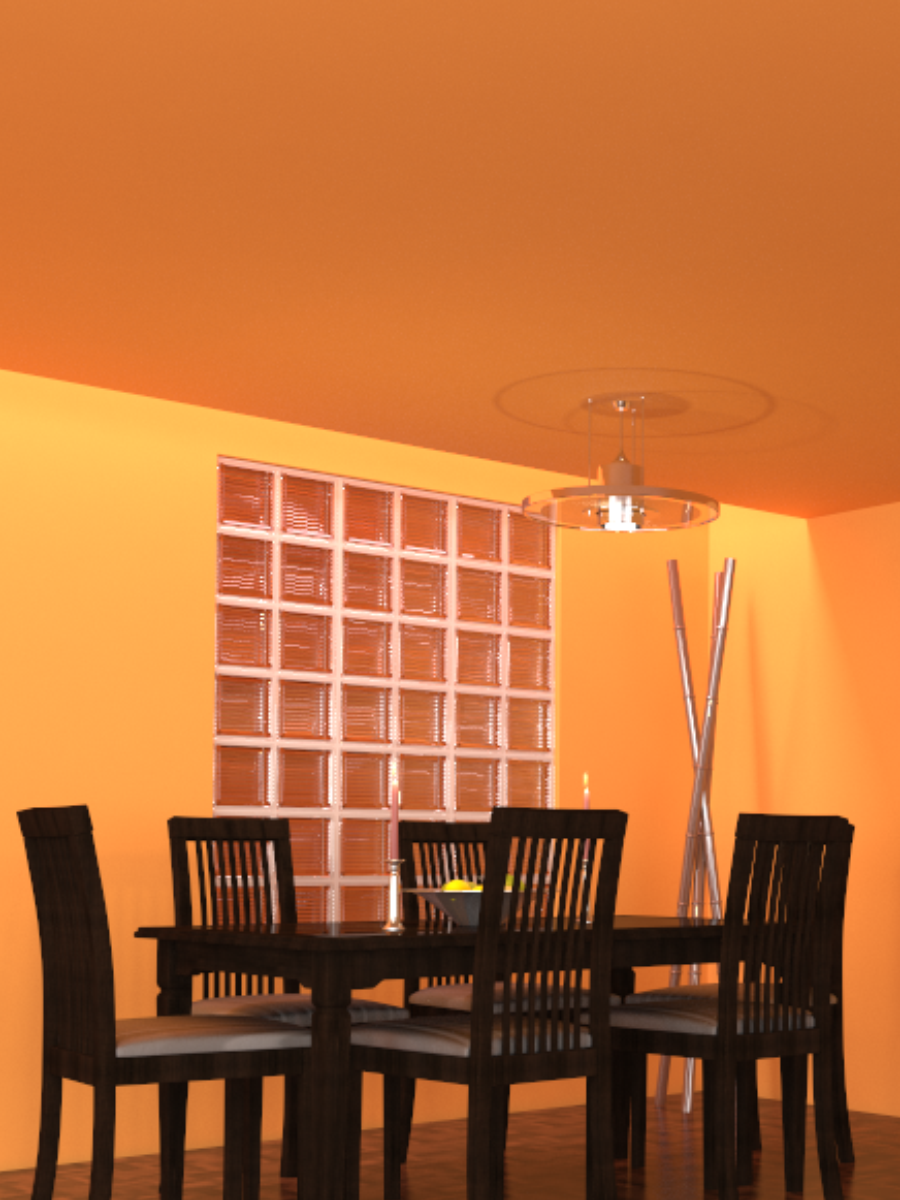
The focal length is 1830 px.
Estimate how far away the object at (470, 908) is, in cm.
375.3
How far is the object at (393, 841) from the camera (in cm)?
351.9
